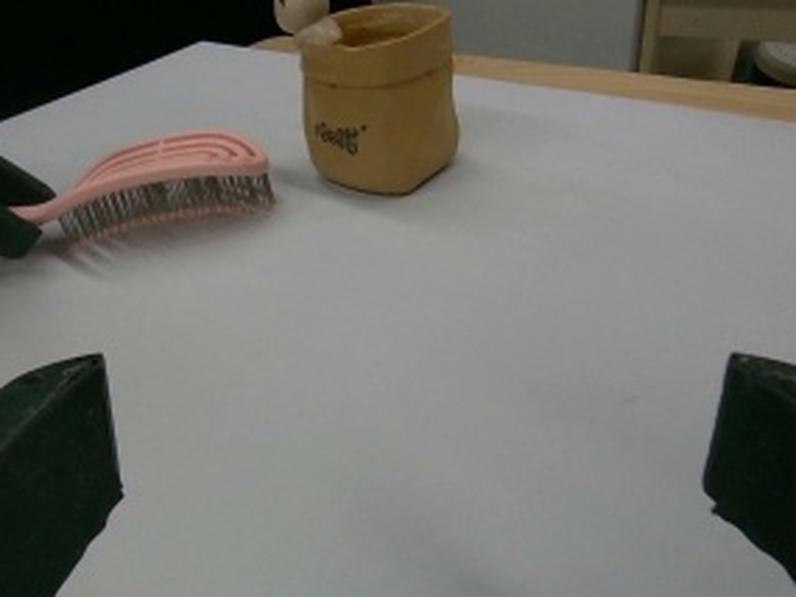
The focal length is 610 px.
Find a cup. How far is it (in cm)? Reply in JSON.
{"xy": [381, 104], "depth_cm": 28.6}
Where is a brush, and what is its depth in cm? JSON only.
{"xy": [168, 174], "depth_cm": 31.5}
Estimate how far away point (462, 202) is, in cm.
30.5
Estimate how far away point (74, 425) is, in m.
0.079
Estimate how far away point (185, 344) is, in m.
0.253
